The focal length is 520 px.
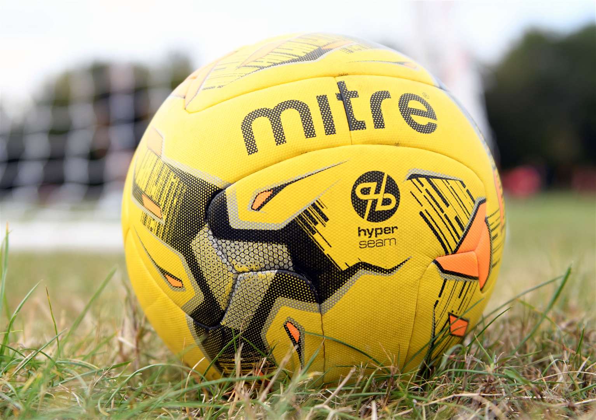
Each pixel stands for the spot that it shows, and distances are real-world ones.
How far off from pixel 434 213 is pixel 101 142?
17.6 m

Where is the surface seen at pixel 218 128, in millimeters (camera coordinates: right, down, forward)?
(-202, -208, 1328)

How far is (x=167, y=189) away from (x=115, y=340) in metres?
0.63

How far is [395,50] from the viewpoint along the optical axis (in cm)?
161

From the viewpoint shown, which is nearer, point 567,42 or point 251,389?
point 251,389

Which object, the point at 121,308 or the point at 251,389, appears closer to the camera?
the point at 251,389

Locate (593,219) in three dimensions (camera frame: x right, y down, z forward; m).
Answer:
(4.65, 0.15, 8.18)

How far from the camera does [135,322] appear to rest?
1.64 metres

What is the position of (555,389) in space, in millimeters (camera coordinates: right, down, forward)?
(631, 439, 1276)

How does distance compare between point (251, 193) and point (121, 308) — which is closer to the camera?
point (251, 193)

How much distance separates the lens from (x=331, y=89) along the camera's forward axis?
52.6 inches

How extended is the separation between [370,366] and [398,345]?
3.5 inches

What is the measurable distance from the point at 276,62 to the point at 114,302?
153cm

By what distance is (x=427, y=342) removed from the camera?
1359mm

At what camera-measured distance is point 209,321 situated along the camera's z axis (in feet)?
4.38

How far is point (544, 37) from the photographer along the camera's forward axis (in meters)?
29.1

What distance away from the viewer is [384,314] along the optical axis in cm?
128

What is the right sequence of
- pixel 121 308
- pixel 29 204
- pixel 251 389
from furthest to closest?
pixel 29 204 > pixel 121 308 > pixel 251 389

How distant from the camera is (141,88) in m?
17.2

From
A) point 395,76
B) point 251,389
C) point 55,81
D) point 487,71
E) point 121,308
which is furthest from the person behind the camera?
point 487,71

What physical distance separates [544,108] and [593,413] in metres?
29.7

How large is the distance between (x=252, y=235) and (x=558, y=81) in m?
30.8

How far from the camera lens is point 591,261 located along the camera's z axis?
325 centimetres
